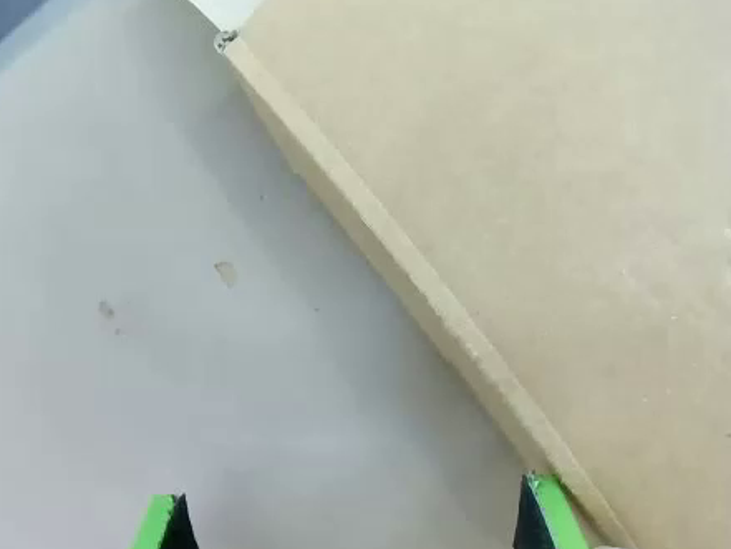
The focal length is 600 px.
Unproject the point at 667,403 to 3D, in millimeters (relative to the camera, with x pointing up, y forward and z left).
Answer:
(-26, 116, -65)

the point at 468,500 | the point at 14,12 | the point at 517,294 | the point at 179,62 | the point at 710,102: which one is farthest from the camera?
the point at 14,12

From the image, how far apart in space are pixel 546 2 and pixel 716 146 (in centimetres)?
4.7

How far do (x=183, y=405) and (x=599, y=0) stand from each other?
0.22 m

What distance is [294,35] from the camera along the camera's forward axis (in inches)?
5.90

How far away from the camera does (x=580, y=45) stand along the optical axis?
0.12m

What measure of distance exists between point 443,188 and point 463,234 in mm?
11

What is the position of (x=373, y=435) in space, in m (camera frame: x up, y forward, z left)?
(-0.065, 0.238, -0.004)

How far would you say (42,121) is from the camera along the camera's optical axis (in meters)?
0.28

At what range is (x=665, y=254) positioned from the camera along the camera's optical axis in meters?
0.11

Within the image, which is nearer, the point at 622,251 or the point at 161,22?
the point at 622,251

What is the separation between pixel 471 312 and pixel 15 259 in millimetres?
241

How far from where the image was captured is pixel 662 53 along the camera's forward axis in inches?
4.24

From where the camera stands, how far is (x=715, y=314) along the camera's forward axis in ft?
0.36

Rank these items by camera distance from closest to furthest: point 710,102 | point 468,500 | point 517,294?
point 710,102, point 517,294, point 468,500

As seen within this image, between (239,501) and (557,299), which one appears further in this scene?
(239,501)

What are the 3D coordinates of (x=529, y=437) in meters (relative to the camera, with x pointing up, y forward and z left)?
(-0.039, 0.139, -0.040)

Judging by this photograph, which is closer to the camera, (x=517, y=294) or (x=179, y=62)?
(x=517, y=294)

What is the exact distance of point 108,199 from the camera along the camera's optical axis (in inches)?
10.61

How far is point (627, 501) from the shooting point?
0.405 feet

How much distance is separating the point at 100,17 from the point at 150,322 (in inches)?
7.08

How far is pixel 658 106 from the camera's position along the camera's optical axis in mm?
110

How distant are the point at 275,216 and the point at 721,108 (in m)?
0.19
